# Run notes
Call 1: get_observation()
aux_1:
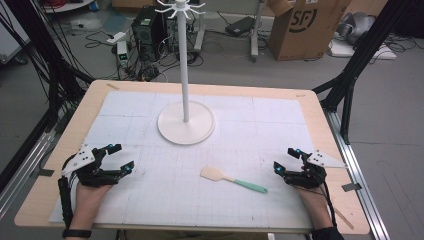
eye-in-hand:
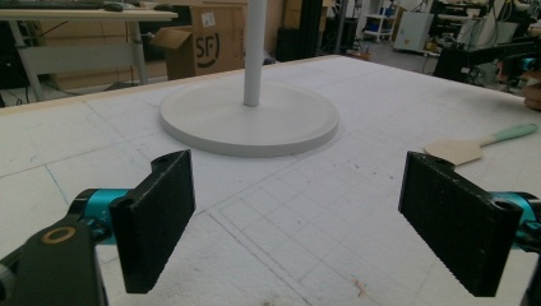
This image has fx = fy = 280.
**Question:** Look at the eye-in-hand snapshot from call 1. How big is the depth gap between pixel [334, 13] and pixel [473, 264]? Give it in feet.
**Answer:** 12.3 feet

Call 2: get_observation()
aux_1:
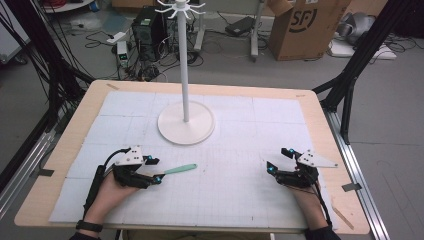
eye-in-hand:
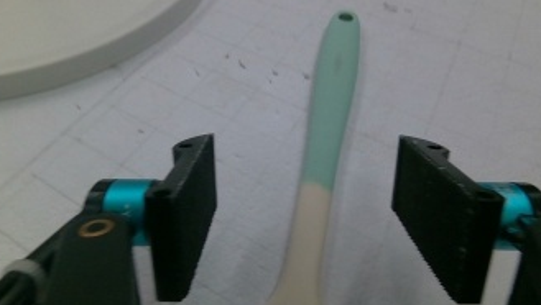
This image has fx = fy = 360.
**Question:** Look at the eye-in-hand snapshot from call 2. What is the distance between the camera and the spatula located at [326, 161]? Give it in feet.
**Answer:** 0.4 feet

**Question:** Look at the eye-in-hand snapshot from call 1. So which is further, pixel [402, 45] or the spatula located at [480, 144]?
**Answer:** pixel [402, 45]

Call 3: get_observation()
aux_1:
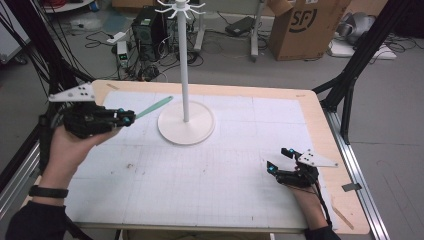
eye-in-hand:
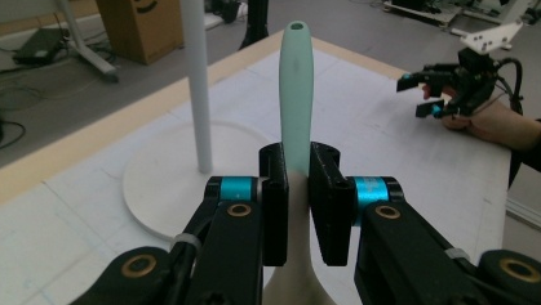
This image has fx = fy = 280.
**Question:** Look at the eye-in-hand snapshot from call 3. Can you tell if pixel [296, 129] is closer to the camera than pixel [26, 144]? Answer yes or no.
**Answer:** yes

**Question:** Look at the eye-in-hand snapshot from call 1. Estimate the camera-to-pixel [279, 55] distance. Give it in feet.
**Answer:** 11.3 feet

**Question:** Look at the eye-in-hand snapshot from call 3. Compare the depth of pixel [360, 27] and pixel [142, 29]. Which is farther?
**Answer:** pixel [360, 27]

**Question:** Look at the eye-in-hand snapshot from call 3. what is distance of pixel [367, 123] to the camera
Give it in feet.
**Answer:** 1.7 feet

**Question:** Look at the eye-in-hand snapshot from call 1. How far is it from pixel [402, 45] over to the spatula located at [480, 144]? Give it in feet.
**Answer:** 15.8 feet

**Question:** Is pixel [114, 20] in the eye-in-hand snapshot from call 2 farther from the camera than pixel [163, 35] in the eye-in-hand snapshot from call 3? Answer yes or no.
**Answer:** no

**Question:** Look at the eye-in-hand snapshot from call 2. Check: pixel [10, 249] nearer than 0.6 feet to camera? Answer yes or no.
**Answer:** yes

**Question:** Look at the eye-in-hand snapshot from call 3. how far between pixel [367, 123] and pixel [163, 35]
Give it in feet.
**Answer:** 5.7 feet

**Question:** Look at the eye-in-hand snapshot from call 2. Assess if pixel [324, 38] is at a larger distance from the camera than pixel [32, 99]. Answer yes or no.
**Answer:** yes

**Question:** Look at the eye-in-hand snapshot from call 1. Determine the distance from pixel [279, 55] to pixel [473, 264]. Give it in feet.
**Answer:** 11.8 feet

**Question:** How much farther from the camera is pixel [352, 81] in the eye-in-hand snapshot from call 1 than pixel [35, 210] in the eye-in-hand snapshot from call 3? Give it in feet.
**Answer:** 0.6 feet

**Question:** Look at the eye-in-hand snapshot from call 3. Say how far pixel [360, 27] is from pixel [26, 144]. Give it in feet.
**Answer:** 8.6 feet

